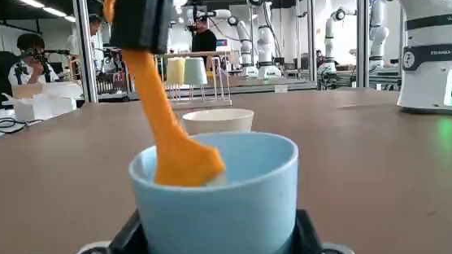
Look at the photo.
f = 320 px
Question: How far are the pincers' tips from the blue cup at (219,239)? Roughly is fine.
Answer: 5 cm

